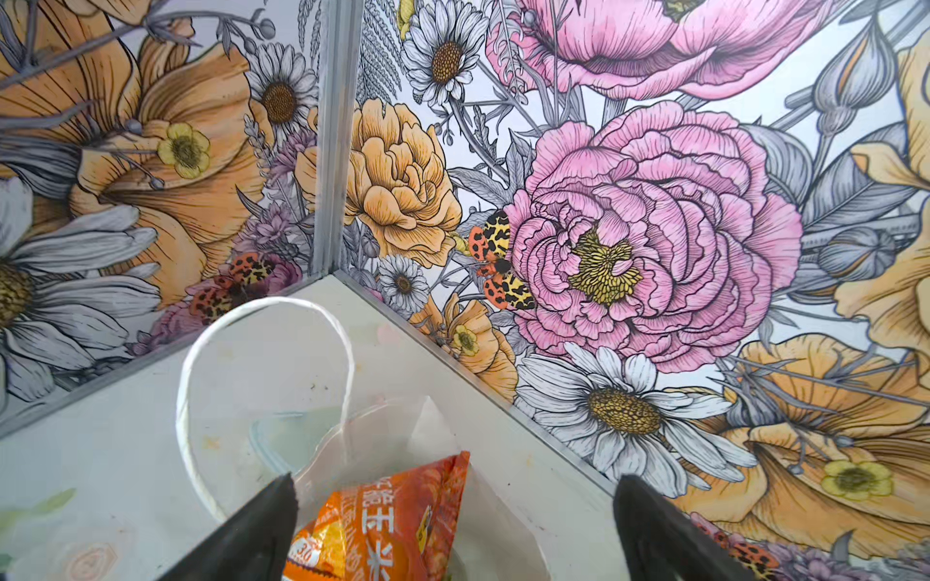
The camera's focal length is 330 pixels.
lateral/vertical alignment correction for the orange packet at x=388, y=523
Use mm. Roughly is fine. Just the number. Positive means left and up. (36, -93)
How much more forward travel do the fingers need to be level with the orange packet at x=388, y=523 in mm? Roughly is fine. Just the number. 49
